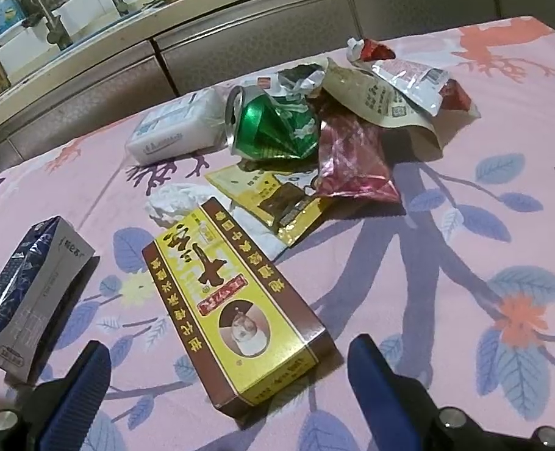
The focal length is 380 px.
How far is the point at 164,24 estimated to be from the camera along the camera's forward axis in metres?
0.59

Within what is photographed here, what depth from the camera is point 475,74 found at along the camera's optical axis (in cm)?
31.1

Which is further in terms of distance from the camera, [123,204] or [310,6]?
[310,6]

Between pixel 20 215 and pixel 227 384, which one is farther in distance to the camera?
pixel 20 215

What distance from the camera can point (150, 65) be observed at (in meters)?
0.63

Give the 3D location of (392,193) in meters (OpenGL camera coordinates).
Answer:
(0.068, 0.019, -0.215)

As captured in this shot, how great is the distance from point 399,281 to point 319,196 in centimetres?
7.2

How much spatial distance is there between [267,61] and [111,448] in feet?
2.21

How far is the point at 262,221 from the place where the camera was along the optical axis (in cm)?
23.6

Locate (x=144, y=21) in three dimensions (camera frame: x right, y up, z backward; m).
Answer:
(-0.228, 0.376, -0.577)

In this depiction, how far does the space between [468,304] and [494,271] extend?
25 mm

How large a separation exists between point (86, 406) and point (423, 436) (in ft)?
0.29

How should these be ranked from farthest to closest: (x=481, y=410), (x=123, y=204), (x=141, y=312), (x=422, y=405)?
(x=123, y=204)
(x=141, y=312)
(x=481, y=410)
(x=422, y=405)

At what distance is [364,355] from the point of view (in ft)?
0.33

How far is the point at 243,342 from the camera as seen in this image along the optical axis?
160mm

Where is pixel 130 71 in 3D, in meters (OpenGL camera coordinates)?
(-0.268, 0.298, -0.629)

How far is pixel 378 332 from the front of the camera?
0.17 m

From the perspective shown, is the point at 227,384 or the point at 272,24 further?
the point at 272,24

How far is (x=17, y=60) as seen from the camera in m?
0.96

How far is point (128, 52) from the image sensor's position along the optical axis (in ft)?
1.99

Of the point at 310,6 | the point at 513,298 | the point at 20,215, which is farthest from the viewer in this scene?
the point at 310,6

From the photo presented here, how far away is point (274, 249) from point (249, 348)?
7.9 centimetres

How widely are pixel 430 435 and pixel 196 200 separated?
0.24 metres
